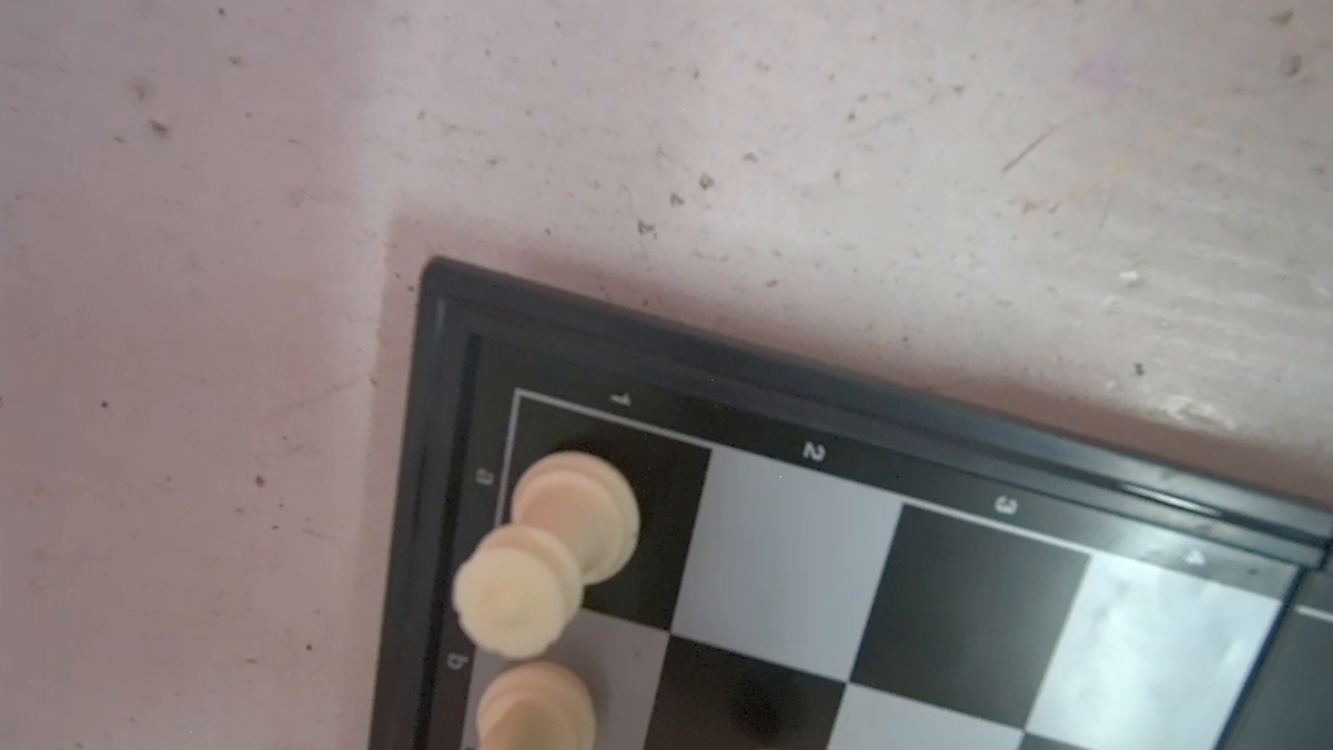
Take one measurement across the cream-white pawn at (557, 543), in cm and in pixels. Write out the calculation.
Physical size ≈ 2.7 cm
Edge pixels: (486, 649), (610, 465)
Size in pixels = √((610 - 486)² + (649 - 465)²) = 222 px
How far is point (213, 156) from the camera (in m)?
0.12
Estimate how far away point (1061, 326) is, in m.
0.12
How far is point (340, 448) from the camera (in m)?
0.13
